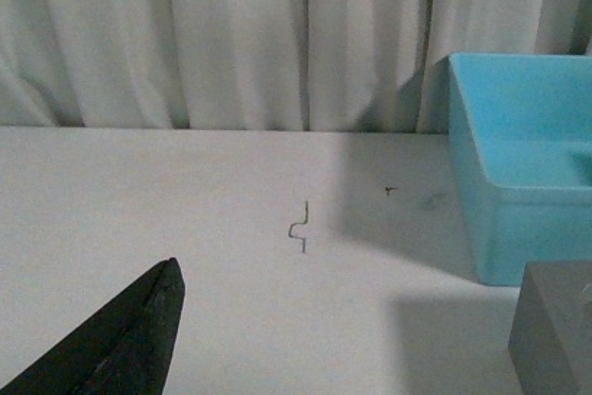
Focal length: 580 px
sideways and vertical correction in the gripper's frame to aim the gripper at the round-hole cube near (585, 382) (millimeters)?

right 109 millimeters, down 181 millimeters

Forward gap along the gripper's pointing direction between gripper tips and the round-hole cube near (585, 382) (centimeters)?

roughly 11.4 centimeters

